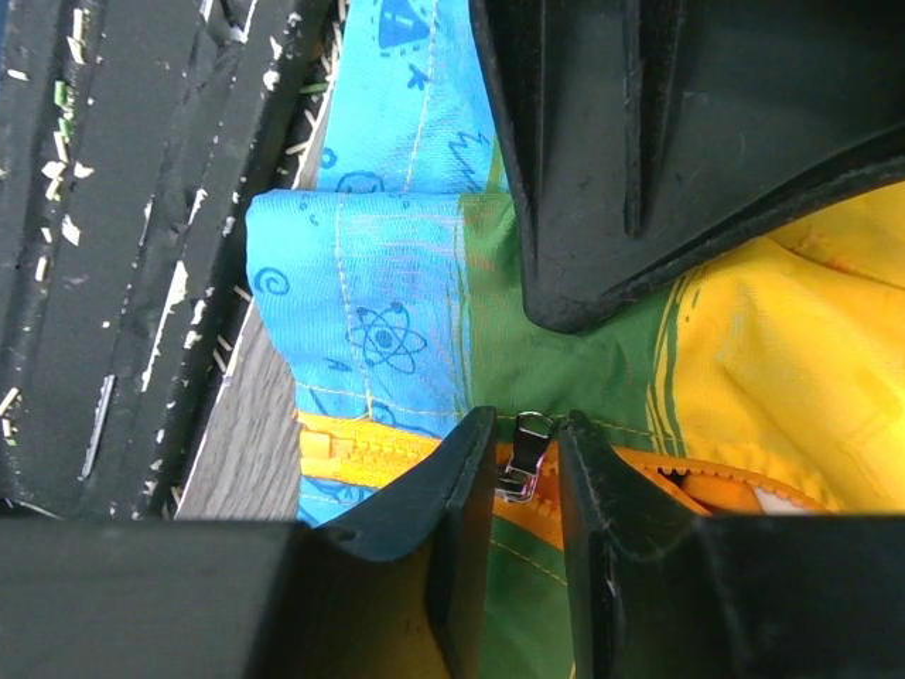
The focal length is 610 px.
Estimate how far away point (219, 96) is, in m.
0.137
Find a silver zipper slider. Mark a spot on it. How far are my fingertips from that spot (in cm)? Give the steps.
Where the fingertips would meet: at (523, 421), depth: about 14.9 cm
Silver zipper slider: at (532, 425), depth: about 14.2 cm
Ahead = object depth - fingertip depth = 14.2 - 14.9 = -0.7 cm
Right of the fingertips: about 0.2 cm
Down from the fingertips: about 0.0 cm
Total distance = sqrt(ahead^2 + right^2 + down^2) = sqrt((-0.7)^2 + 0.2^2 + 0.0^2) = 0.7 cm
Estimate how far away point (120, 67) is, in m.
0.136
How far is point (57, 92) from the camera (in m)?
0.139
